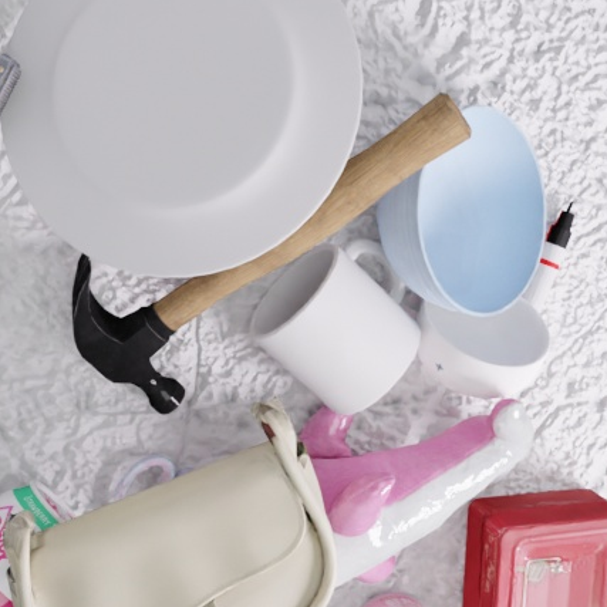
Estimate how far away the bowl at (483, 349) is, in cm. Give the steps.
Opposite edges: (419, 349), (549, 349)
Physical size ≈ 10.0 cm
Apparent size = 549 - 419 = 130 px
Focal length ≈ 1300 px
Distance = focal length × physical size / apparent size = 1300 × 10.0 / 130 = 100.0 cm
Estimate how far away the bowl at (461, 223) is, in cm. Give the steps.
Opposite edges: (472, 106), (472, 315)
Physical size ≈ 15.4 cm
Apparent size = 315 - 106 = 209 px
Distance = focal length × physical size / apparent size = 1300 × 15.4 / 209 = 95.8 cm
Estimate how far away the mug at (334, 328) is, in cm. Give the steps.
Opposite edges: (285, 269), (404, 374)
Physical size ≈ 11.7 cm
Apparent size = √((404 - 285)² + (374 - 269)²) = 159 px
Distance = focal length × physical size / apparent size = 1300 × 11.7 / 159 = 95.7 cm
